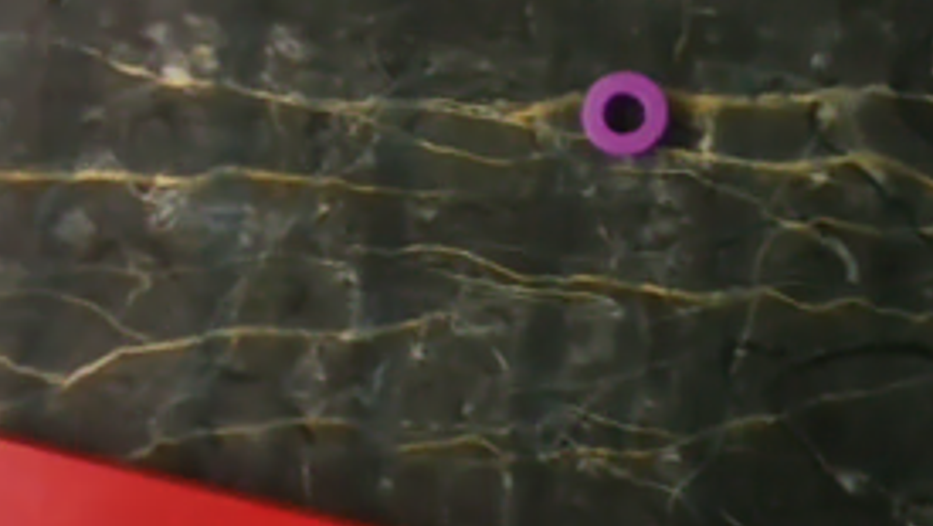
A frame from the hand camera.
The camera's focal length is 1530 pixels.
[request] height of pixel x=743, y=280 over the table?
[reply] around 0 inches
